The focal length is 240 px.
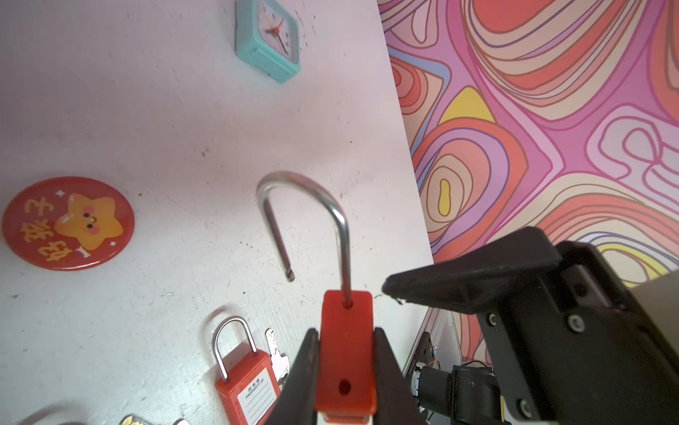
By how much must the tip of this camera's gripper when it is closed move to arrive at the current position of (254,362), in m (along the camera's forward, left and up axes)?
(0.102, 0.071, -0.068)

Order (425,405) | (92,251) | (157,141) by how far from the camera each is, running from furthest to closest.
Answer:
(425,405) → (157,141) → (92,251)

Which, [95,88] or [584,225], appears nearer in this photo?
[95,88]

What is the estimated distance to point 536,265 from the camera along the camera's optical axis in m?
0.108

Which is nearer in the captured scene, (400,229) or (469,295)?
(469,295)

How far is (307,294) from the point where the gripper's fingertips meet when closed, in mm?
185

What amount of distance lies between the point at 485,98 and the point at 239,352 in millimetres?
620

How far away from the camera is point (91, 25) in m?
0.152

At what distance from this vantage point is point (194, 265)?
183mm

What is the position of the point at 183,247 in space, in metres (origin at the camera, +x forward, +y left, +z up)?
(0.178, 0.119, -0.027)

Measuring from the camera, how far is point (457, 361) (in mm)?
691

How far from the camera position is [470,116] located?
1.801 feet

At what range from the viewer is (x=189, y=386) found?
17.2 cm

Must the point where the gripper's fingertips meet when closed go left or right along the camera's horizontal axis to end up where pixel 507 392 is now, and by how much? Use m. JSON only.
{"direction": "right", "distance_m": 0.091}

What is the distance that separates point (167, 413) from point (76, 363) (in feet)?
0.209

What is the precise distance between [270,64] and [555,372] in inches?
11.98

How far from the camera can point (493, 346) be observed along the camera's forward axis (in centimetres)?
14.1

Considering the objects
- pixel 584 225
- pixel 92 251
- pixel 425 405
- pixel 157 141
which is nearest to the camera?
pixel 92 251

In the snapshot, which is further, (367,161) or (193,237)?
(367,161)

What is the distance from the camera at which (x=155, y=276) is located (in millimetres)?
163

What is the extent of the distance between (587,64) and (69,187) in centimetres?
70.1

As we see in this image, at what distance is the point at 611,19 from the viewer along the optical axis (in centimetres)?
39.7

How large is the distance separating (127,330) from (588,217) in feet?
2.360

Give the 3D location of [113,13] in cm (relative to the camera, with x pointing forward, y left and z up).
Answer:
(16.2, 15.6, 12.4)

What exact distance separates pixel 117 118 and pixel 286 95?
0.538 feet

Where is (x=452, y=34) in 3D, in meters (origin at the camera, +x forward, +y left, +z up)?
(0.527, -0.246, 0.362)

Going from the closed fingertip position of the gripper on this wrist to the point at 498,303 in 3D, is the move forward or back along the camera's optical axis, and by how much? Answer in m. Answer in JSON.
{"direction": "forward", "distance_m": 0.047}
